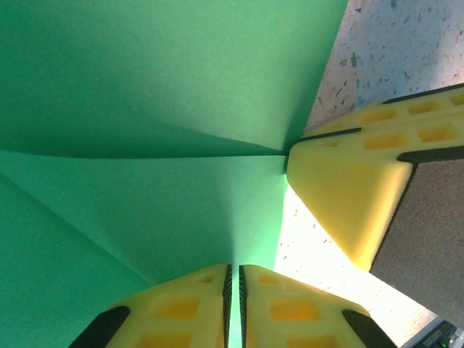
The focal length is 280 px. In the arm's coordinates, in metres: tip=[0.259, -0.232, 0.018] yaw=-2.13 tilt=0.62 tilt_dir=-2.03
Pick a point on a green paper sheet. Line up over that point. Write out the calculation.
Green paper sheet: pixel (170, 217)
Spot straight below the gripper: (221, 262)
Offset right in the image ≈ -0.017 m
Offset up in the image ≈ 0.024 m
Image right, in the arm's axes = (cos(yaw), sin(yaw)) = (cos(-2.13), sin(-2.13)) = (-0.531, -0.848)
Image up, in the arm's axes = (-sin(yaw), cos(yaw)) = (0.848, -0.531)
Move = offset right × image right + offset up × image up = -0.017 × (-0.531, -0.848) + 0.024 × (0.848, -0.531) = (0.029, 0.002) m
Target = tip + move = (0.259, -0.232) + (0.029, 0.002) = (0.288, -0.230) m
Distance to move = √(0.029² + 0.002²) = 0.029 m
Lined up to begin with (within 0.02 m)? 0.029 ≥ 0.02, so no
